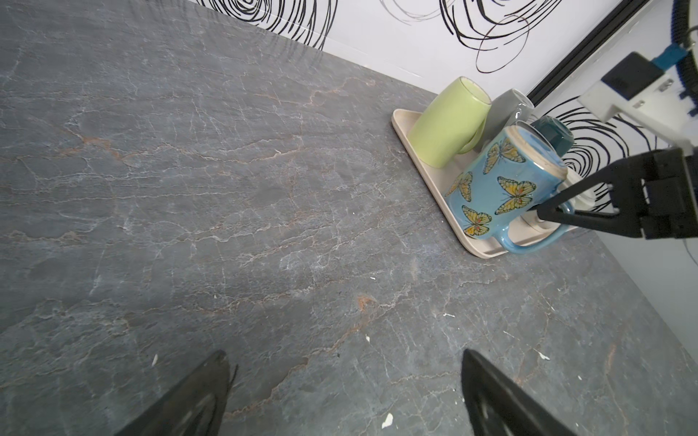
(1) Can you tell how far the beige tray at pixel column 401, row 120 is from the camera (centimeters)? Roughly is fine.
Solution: About 42 cm from the camera.
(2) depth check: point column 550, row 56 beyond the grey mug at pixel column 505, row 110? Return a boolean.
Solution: true
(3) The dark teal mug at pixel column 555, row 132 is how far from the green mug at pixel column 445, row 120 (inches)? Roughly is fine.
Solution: Approximately 8 in.
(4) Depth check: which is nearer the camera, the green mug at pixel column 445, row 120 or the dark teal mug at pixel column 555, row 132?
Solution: Going with the green mug.
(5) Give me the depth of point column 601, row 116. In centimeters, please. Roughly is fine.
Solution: Roughly 23 cm from the viewpoint.
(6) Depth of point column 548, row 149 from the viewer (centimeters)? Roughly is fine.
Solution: Around 30 cm.
